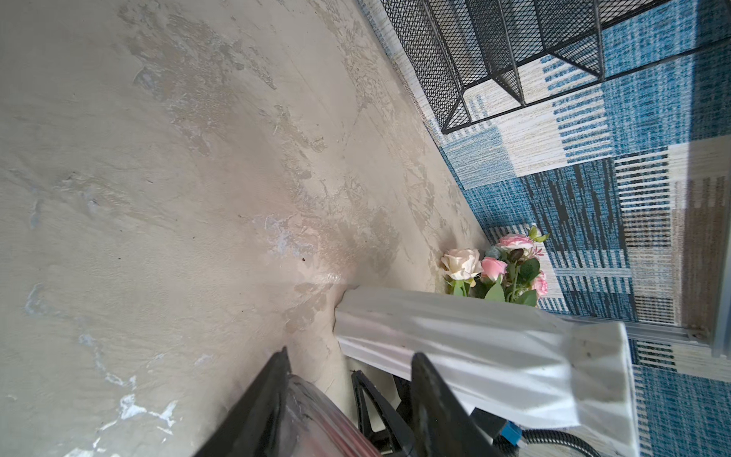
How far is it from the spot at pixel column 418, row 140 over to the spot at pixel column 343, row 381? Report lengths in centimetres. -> ~38.6 cm
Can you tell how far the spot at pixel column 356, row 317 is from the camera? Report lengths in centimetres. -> ~28.3 cm
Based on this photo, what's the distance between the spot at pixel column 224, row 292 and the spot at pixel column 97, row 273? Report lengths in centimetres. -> ~8.5 cm
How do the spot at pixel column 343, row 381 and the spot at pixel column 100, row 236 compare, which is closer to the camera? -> the spot at pixel column 100, row 236
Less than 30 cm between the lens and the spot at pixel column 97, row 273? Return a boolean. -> true
